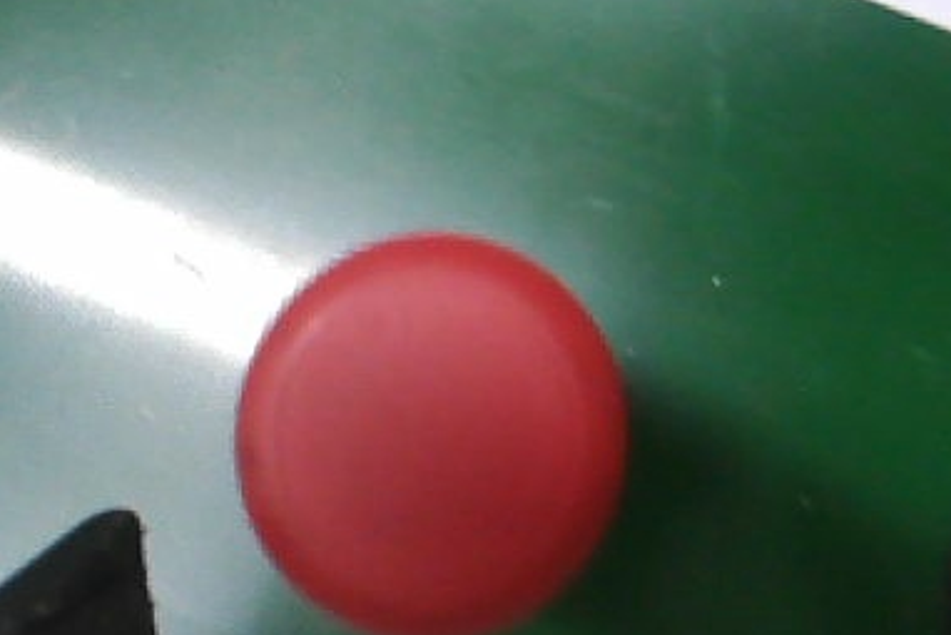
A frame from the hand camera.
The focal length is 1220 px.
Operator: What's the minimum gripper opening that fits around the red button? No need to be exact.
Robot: 4 cm
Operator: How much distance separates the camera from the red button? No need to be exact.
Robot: 12 cm
